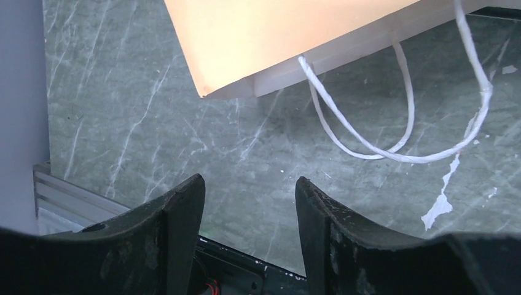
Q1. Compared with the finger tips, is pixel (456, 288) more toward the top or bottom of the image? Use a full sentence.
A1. Pixel (456, 288) is closer to the bottom edge than the finger tips.

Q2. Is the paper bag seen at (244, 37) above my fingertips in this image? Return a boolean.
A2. True.

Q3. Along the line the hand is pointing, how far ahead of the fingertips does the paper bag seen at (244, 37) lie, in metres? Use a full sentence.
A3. The forward offset of the paper bag seen at (244, 37) from the gripper's fingertips along the tool axis is 0.062 metres.

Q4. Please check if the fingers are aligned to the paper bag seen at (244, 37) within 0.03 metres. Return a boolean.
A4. false

